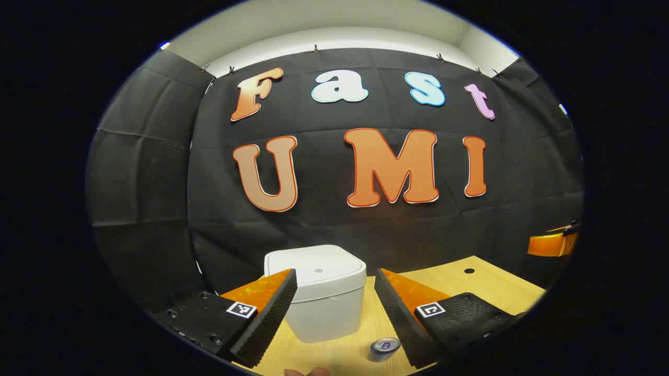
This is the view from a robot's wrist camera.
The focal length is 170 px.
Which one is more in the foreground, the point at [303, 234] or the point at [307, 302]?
point at [307, 302]
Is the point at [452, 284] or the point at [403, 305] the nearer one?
point at [403, 305]
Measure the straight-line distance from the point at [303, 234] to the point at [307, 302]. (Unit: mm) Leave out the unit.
471
